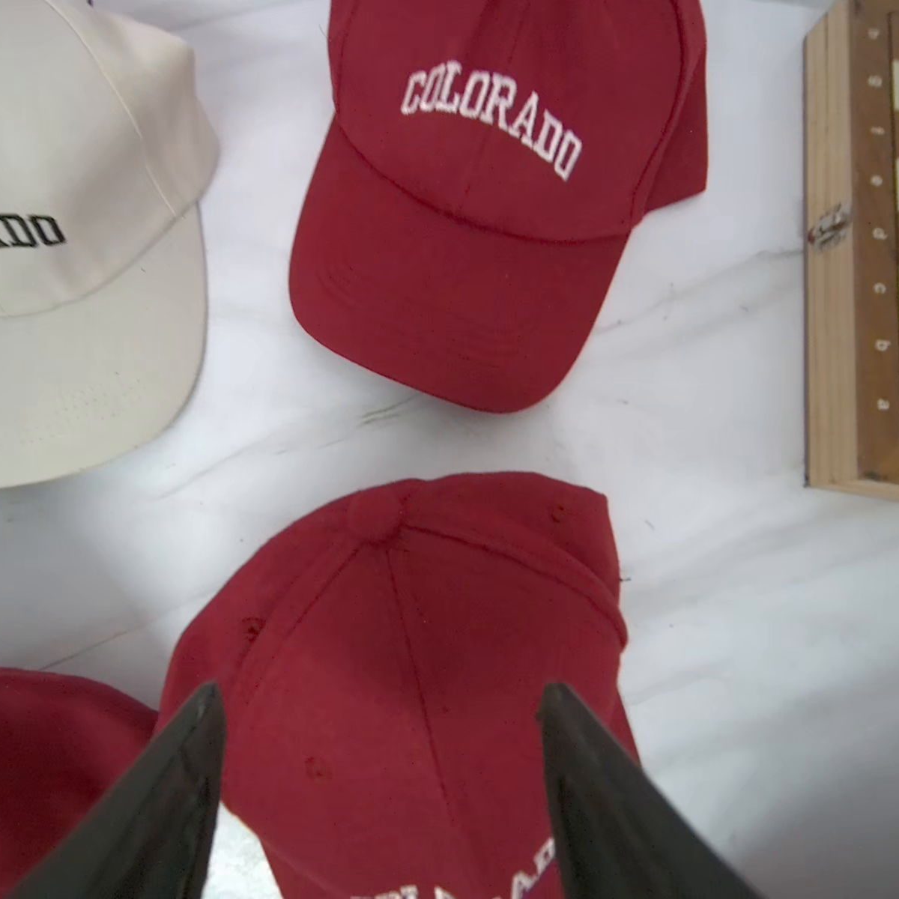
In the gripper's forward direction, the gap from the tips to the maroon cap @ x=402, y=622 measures 4 cm.
